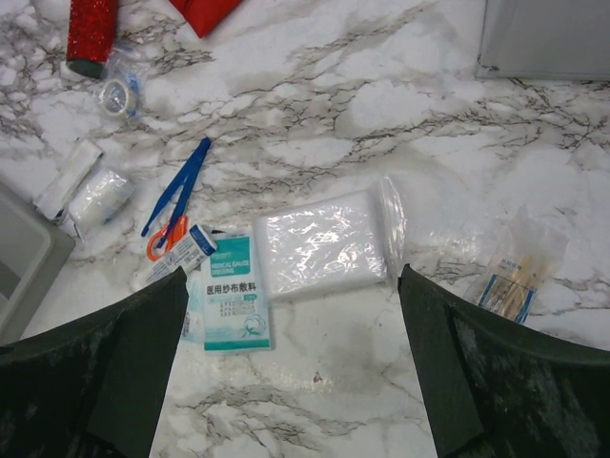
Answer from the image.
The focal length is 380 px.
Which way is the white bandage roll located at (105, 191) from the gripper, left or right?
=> left
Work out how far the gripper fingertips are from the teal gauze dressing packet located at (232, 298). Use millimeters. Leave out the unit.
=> 174
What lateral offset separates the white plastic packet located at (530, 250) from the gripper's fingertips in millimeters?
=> right by 164
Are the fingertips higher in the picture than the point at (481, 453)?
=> yes
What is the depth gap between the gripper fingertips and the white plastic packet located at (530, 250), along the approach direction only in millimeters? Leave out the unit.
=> 76
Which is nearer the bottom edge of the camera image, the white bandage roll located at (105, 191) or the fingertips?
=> the fingertips
